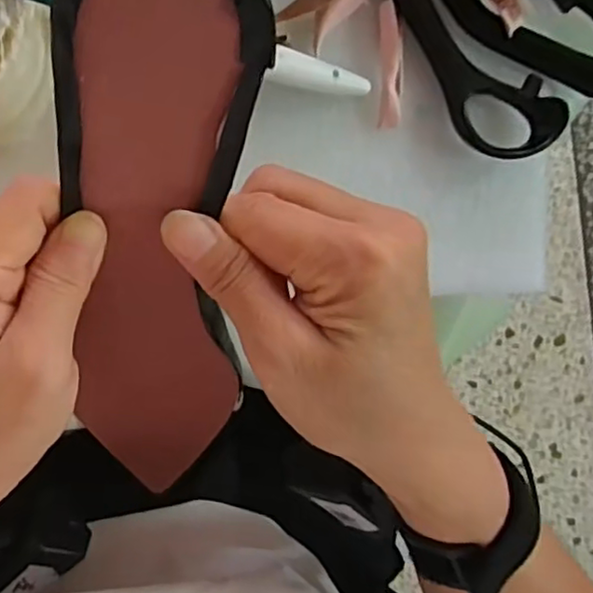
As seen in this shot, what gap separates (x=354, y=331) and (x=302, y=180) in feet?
0.18

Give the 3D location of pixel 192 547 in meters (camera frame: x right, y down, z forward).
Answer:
(-0.058, 0.139, 0.339)

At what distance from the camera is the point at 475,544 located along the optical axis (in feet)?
0.83

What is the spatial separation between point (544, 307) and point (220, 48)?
101.9cm

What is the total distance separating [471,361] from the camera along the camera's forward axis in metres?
1.07

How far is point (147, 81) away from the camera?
172mm

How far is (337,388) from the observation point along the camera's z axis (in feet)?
0.63

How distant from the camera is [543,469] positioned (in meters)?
1.10

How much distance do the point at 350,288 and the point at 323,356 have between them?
21 mm

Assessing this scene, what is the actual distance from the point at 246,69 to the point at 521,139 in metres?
0.17

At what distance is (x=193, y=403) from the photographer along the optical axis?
28.0 cm

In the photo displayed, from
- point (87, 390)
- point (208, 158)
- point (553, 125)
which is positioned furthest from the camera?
point (553, 125)

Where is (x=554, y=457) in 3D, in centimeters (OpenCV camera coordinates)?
(40.1, 26.5, 109.9)

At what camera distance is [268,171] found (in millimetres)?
217

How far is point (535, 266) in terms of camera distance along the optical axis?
1.021ft

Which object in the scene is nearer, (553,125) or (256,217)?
(256,217)

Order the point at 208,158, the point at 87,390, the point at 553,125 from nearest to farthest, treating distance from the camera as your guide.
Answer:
the point at 208,158 → the point at 87,390 → the point at 553,125

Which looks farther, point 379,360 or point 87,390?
point 87,390

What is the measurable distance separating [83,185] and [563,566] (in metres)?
0.26

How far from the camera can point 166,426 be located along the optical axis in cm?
29.0

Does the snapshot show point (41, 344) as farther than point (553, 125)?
No

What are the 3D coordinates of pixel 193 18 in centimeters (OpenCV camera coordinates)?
(-2.6, -6.6, 16.1)

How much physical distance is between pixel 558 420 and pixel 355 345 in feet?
3.30
